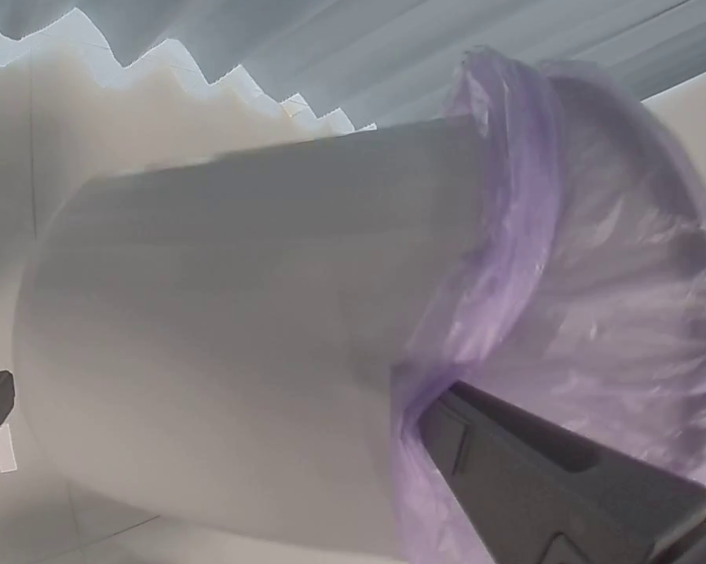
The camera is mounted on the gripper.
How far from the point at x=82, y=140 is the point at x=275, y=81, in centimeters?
46.1 cm
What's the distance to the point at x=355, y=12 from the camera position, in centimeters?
66.1 cm
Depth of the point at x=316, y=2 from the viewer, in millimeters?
554 mm
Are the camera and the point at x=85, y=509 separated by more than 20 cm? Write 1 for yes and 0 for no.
1
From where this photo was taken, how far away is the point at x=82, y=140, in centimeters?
48.5 cm
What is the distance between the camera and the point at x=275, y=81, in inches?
31.6 in
